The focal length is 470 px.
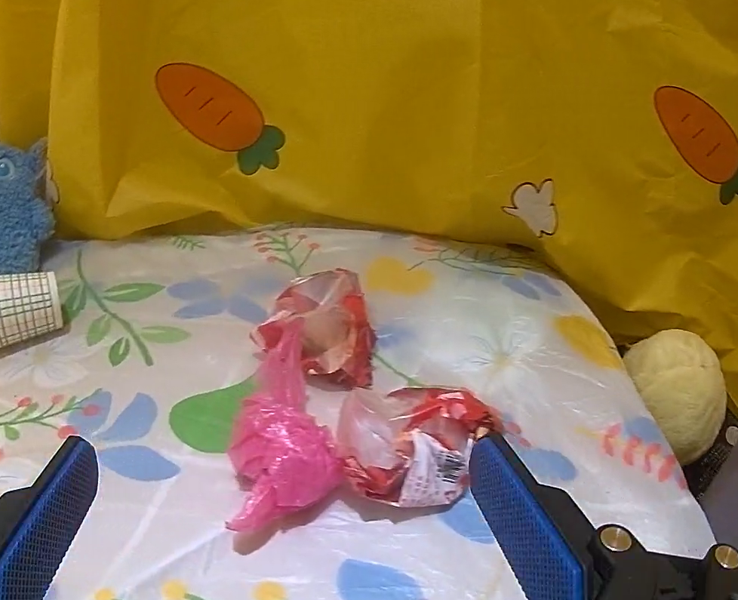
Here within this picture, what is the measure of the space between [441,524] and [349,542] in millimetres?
50

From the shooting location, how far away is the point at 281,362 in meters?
0.248

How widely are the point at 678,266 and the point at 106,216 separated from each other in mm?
662

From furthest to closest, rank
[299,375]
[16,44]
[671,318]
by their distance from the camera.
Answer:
[671,318], [16,44], [299,375]

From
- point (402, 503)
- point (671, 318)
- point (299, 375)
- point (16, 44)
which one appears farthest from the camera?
point (671, 318)

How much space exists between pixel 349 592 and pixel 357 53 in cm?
40.6

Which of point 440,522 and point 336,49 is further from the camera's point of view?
point 336,49

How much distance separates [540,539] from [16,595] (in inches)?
3.89

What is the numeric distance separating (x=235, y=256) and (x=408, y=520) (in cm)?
32.0

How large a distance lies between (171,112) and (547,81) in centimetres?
38.9

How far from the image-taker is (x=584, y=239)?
1.474 feet

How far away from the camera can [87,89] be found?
1.147ft

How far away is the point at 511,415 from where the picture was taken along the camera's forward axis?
0.297m

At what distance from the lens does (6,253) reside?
0.366 meters

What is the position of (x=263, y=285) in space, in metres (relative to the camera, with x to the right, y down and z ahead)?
(-0.095, -0.013, 0.414)

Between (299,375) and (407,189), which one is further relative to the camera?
(407,189)

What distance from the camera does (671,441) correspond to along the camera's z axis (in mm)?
370

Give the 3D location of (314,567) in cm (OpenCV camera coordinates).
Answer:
(-2.1, 12.6, 19.4)

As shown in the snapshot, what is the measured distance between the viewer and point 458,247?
484mm

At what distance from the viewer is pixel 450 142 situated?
15.59 inches

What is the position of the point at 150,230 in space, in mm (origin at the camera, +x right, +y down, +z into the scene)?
(-244, -81, 481)

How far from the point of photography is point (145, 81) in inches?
16.41

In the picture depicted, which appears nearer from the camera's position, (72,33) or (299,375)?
(299,375)
